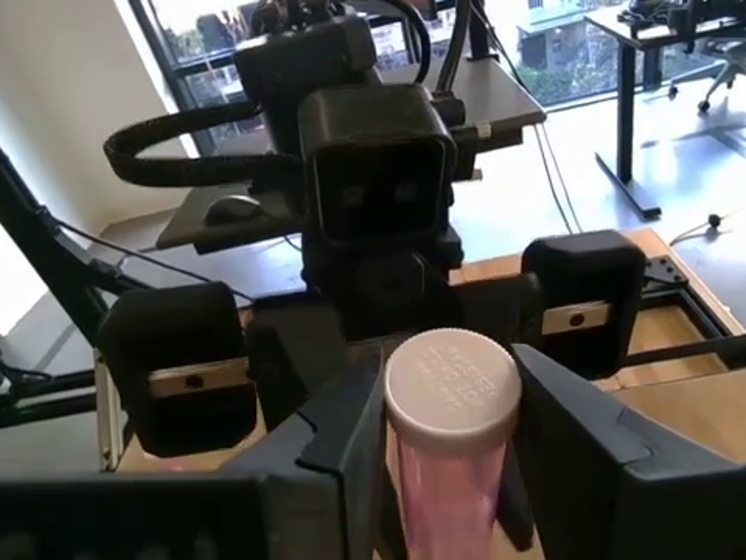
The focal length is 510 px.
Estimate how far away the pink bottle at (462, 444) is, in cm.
9.1
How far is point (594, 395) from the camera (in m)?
0.080
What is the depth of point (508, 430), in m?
0.090
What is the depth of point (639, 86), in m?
3.385
